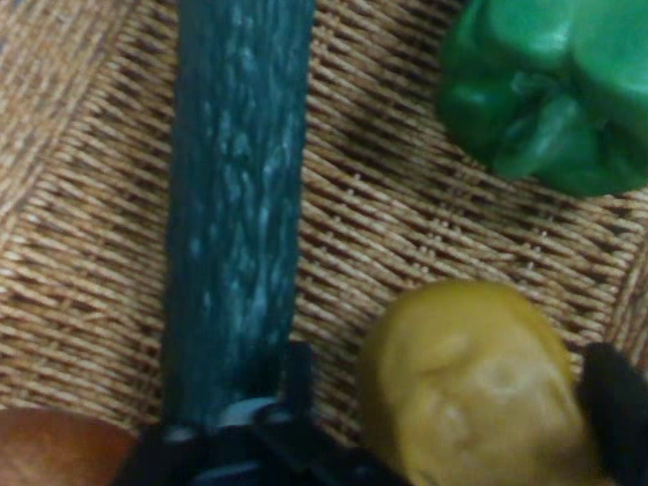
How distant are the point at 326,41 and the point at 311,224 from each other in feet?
0.190

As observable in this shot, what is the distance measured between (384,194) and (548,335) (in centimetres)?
7.3

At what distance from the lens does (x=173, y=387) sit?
20.7 cm

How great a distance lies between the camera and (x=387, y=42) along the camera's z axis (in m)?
0.253

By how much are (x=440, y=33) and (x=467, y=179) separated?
47mm

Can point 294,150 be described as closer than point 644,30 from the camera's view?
No

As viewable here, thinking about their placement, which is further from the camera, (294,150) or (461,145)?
(461,145)

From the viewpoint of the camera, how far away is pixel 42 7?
0.806ft

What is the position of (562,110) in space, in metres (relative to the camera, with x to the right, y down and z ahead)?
(0.058, -0.032, 0.199)

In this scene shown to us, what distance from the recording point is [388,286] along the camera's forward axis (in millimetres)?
240

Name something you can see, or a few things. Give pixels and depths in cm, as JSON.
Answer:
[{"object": "wicker basket", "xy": [39, 178], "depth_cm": 25.0}, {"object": "long dark cucumber", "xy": [240, 149], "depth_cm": 20.2}, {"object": "bell pepper", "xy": [590, 42], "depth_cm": 18.7}, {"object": "yellow potato-like vegetable", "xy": [474, 393], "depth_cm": 18.2}]

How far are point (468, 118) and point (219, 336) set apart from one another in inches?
3.45

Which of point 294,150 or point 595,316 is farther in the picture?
point 595,316

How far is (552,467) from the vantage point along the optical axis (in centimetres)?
17.6

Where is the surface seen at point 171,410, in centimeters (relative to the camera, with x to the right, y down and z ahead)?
(-3.9, 4.2, 20.7)

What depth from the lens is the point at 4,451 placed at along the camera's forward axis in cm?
19.2

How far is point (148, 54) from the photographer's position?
10.20 inches

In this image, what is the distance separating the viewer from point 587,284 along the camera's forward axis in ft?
0.771
